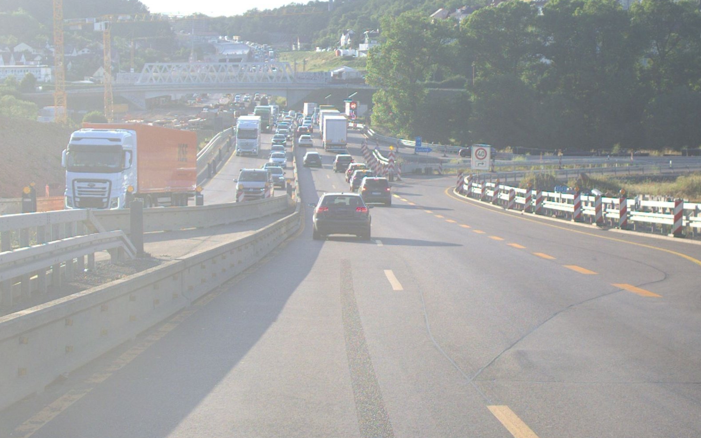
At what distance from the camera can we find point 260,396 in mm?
11678

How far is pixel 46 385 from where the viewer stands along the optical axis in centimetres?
1109

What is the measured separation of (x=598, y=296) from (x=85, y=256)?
304 inches

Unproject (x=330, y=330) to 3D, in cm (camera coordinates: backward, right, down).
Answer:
(-1706, -23, 125)

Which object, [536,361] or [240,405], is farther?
[536,361]

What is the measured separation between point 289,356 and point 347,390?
2.43m

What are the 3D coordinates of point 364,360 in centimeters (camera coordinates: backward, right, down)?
(-1412, 13, 131)

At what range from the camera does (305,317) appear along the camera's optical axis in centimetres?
1855

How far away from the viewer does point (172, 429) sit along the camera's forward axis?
32.6ft

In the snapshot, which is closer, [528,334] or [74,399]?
[74,399]

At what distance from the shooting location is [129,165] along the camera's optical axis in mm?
65050

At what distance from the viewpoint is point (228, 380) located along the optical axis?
41.4 ft

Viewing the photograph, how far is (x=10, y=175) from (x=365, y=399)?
67.3 metres

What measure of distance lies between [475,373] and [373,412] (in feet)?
8.25

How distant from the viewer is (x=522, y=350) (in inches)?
597

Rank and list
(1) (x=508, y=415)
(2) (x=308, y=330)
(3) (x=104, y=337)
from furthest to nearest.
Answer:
(2) (x=308, y=330), (3) (x=104, y=337), (1) (x=508, y=415)

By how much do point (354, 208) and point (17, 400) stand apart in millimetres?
34009

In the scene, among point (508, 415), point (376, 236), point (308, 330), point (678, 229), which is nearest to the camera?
point (508, 415)

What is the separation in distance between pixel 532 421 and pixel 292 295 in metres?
12.0

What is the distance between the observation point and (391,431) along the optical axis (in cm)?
1009

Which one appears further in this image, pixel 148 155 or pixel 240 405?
pixel 148 155

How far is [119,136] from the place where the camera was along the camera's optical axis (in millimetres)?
65220

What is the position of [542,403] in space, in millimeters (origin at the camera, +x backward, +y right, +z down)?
(-11420, 1436, 1371)
